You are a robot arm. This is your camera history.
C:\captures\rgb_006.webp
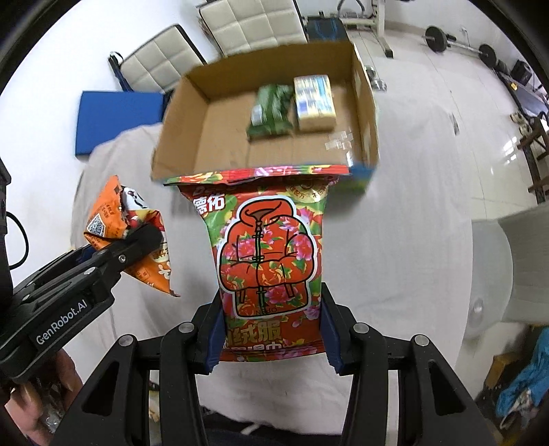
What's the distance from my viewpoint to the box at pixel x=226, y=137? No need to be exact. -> 37 centimetres
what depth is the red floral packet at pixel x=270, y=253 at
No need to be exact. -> 9 centimetres
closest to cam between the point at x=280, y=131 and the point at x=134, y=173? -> the point at x=280, y=131
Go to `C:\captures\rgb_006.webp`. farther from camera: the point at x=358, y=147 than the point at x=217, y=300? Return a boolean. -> true
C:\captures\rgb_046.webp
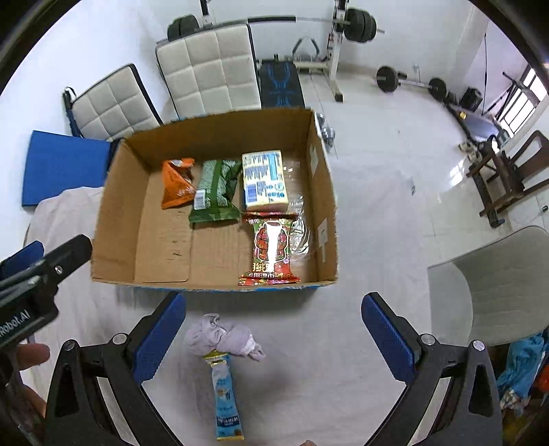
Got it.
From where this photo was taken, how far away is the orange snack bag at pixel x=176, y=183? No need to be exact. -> 31 centimetres
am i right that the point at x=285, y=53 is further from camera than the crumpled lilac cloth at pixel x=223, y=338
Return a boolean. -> true
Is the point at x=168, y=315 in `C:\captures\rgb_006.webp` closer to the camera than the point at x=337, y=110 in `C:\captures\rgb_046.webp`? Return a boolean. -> true
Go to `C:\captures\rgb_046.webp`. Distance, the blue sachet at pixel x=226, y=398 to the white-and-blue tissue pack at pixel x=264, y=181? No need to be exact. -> 32 centimetres
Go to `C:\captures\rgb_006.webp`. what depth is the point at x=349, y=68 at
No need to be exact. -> 28 centimetres
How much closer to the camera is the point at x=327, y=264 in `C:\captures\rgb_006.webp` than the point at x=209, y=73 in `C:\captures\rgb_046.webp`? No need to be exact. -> 34 centimetres
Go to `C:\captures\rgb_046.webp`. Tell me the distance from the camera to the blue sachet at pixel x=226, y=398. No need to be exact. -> 23 centimetres
